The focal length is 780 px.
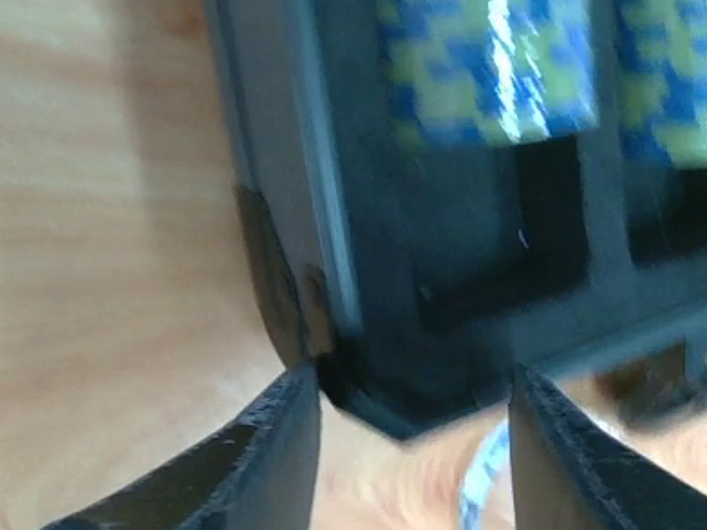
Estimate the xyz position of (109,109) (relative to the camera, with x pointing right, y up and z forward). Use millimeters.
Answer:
(-48, 31, 162)

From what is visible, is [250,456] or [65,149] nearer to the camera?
[250,456]

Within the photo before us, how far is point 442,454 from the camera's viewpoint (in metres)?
0.214

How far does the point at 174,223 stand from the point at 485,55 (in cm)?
8.1

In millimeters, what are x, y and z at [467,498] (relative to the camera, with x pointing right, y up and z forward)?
(33, -67, 220)

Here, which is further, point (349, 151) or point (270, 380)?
point (270, 380)

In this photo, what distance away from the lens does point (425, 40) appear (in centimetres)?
12.4

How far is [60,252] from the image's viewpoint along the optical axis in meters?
0.163

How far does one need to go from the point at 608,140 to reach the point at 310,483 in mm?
88

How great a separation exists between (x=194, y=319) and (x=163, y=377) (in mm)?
14

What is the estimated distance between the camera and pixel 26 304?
0.162m

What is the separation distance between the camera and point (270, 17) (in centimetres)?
12.8

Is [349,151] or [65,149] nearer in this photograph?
[349,151]

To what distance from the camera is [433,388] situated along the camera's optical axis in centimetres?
14.6

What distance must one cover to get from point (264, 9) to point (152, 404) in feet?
0.297

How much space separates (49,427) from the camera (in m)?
0.167

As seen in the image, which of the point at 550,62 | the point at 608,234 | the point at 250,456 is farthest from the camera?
the point at 608,234

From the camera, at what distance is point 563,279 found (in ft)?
0.528

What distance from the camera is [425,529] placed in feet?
0.706

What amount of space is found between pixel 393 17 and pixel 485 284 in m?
0.061

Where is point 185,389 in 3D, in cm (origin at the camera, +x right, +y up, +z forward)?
(-3.7, -2.8, 17.9)

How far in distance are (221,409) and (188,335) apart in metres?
0.020

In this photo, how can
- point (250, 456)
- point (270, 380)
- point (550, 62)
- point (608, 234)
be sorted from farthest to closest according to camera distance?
point (270, 380) > point (608, 234) > point (550, 62) > point (250, 456)
